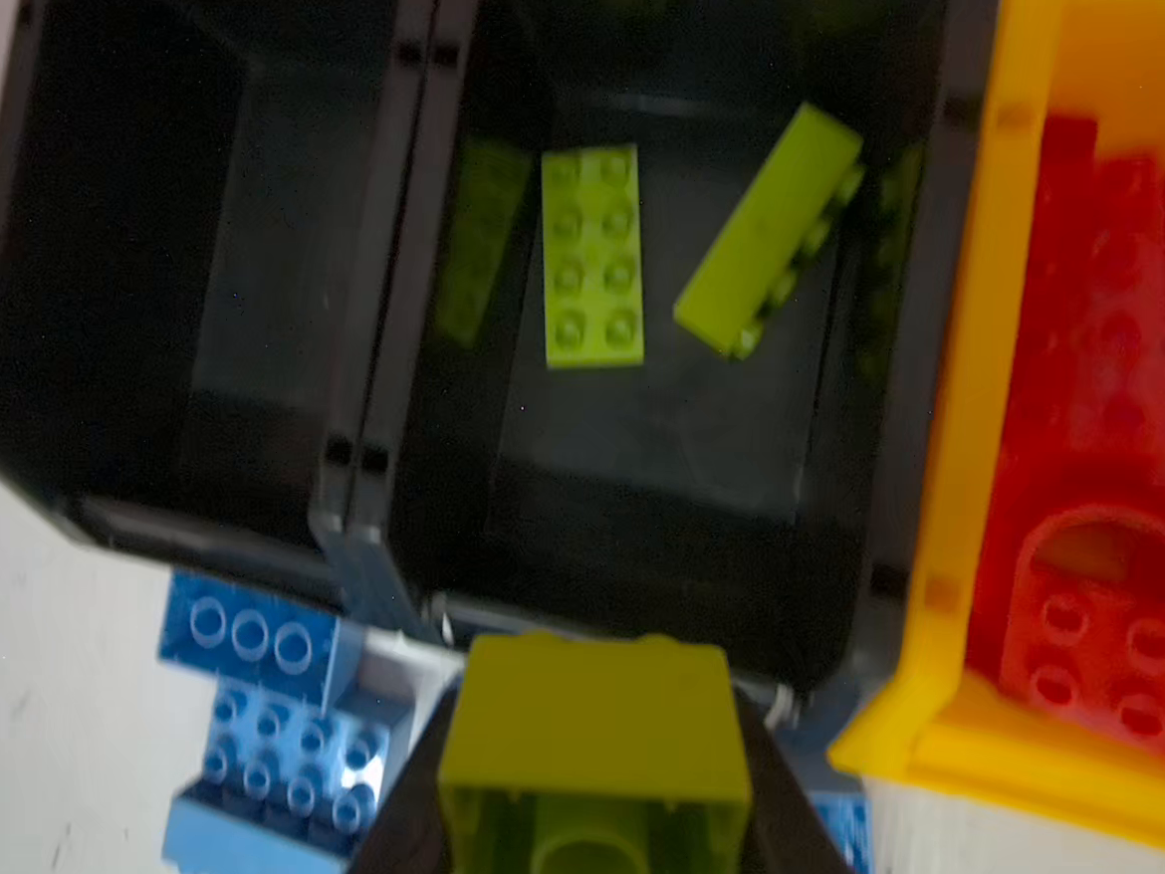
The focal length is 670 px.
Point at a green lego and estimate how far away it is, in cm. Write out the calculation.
Pixel: (591, 713)
Edges: (436, 789), (751, 789)
Span in the image = 751 − 436 = 315 px
Real span ≈ 3.2 cm
Depth = focal length × real span / span in the image = 670 × 3.2 / 315 = 6.8 cm
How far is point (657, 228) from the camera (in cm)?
21.8
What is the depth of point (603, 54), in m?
0.194
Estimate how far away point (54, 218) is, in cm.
19.2
